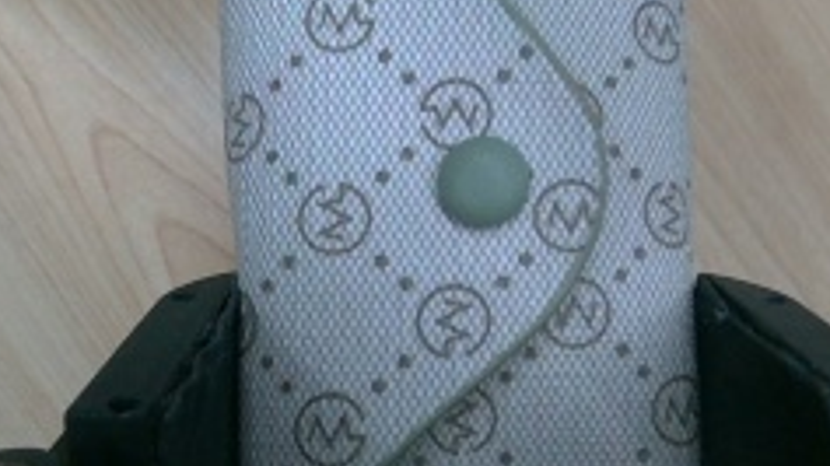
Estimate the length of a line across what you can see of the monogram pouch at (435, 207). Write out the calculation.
True size ≈ 5.2 cm
Opposite edges: (234, 214), (689, 200)
Size in the image = √((689 - 234)² + (214 - 200)²) = 455 px
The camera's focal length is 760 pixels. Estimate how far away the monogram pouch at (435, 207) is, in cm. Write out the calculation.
Distance from the camera = focal length × true size / size in the image = 760 × 5.2 / 455 = 8.7 cm
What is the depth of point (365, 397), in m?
0.082
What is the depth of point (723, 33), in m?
0.212
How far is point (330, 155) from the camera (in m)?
0.081
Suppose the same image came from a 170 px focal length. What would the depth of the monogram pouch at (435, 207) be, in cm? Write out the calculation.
Distance from the camera = focal length × true size / size in the image = 170 × 5.2 / 455 = 1.9 cm
